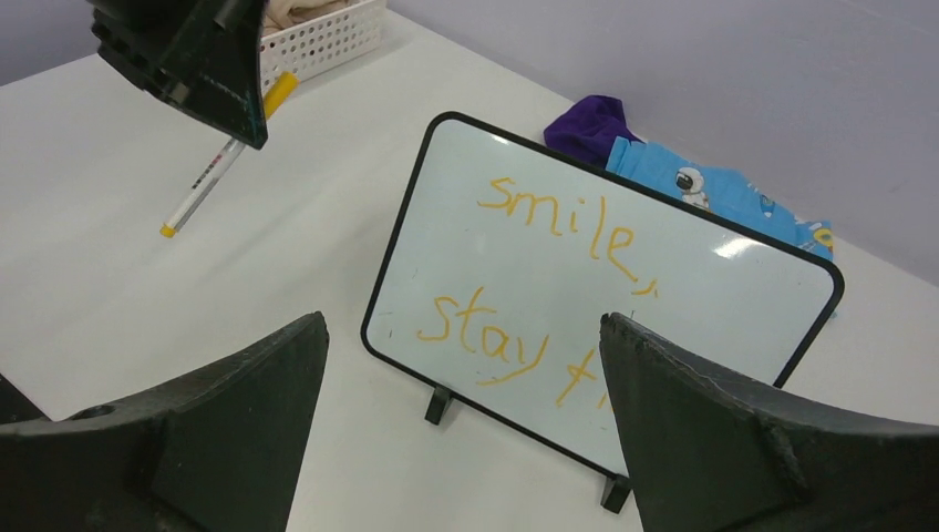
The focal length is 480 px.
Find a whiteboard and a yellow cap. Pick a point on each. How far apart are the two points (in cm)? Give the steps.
Whiteboard: pixel (536, 244), depth: about 35.0 cm
Yellow cap: pixel (281, 88), depth: about 33.0 cm
Difference in the image plane: about 20.9 cm
Depth difference = 35.0 - 33.0 = 2.0 cm
Total distance = sqrt(difference in the image plane^2 + depth difference^2) = sqrt(20.9^2 + 2.0^2) = 21.0 cm
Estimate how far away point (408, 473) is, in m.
0.374
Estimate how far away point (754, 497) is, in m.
0.069
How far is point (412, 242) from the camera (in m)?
0.376
